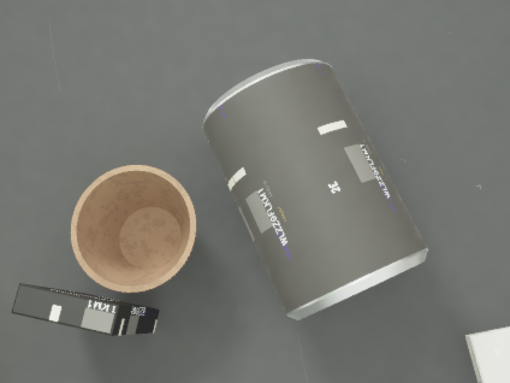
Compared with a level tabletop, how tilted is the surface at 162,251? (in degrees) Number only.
0
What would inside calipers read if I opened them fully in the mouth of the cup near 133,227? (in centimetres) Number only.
5.6
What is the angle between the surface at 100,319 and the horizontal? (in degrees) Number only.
0
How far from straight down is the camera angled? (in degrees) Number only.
11
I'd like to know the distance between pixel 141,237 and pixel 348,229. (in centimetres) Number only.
12.8
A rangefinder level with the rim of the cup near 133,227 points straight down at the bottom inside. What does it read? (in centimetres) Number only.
4.5
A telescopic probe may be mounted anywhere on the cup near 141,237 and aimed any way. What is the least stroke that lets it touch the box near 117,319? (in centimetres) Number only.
0.5
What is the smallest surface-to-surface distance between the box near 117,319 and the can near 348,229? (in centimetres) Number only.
6.0
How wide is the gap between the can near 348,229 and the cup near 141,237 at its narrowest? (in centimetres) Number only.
2.0
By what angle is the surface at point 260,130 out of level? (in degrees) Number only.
21
